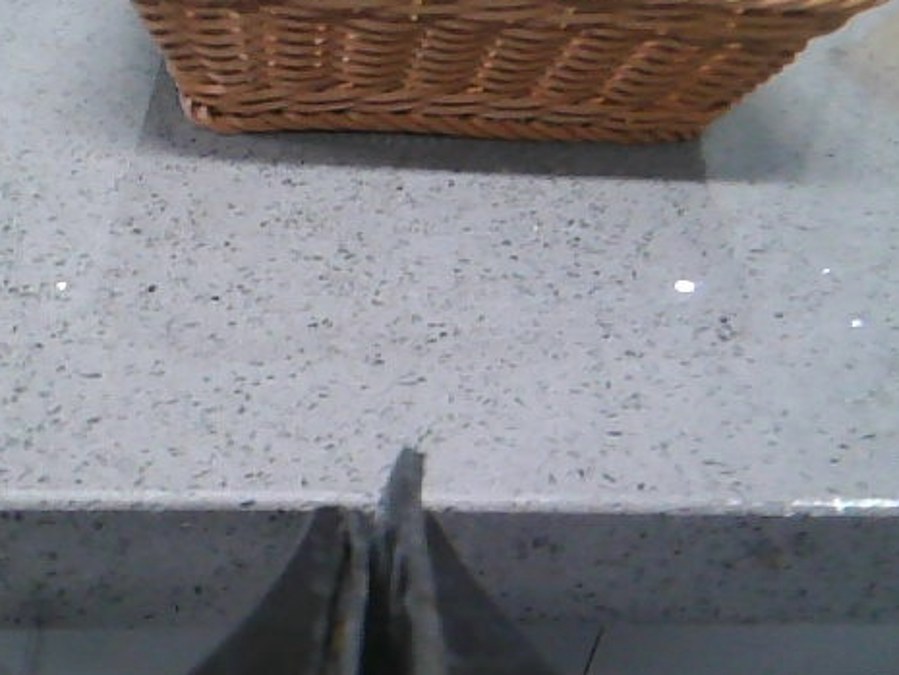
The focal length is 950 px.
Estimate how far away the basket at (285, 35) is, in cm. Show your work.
Real size ≈ 18.9 cm
Edge pixels: (157, 41), (807, 41)
Size in pixels = 807 − 157 = 650 px
Distance = focal length × real size ÷ size in pixels = 950 × 18.9 ÷ 650 = 27.6 cm
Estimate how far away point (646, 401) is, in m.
0.213
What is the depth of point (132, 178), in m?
0.274
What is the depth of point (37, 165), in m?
0.275
